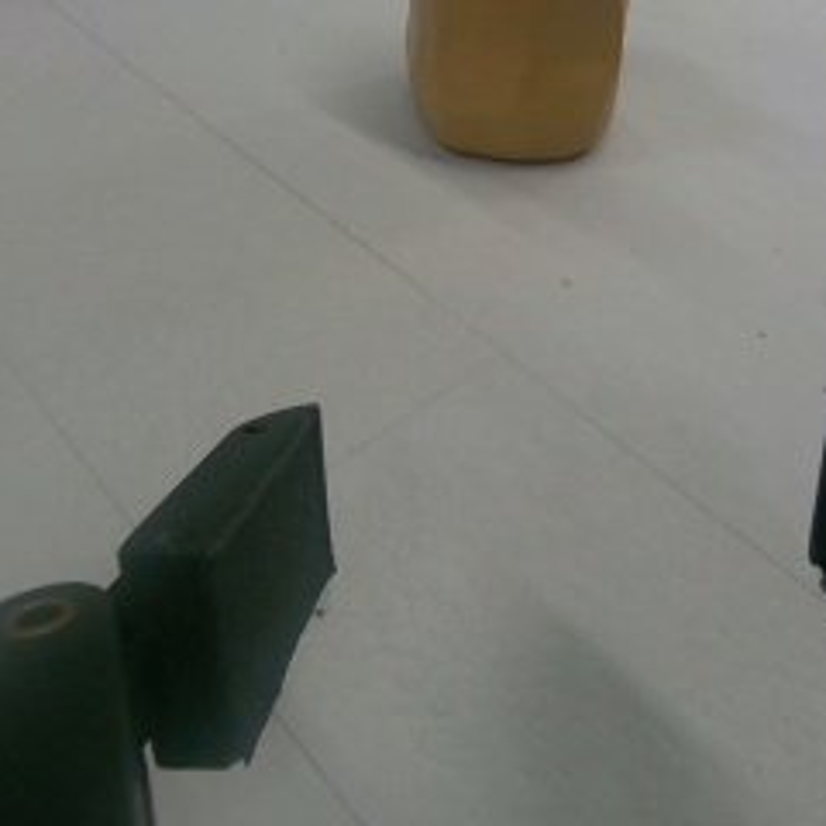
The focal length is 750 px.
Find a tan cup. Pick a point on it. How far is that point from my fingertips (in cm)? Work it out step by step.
Where the fingertips would meet: pixel (563, 456), depth ≈ 11.2 cm
Tan cup: pixel (514, 60), depth ≈ 22.3 cm
Forward = object depth − fingertip depth = 22.3 − 11.2 = 11.1 cm
Right of the fingertips ≈ -0.6 cm
Down from the fingertips ≈ -11.2 cm
Total distance = √(forward² + right² + down²) = √(11.1² + (-0.6)² + (-11.2)²) = 15.8 cm
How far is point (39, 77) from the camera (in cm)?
26.2
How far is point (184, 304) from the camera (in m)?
0.196
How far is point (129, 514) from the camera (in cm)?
15.5
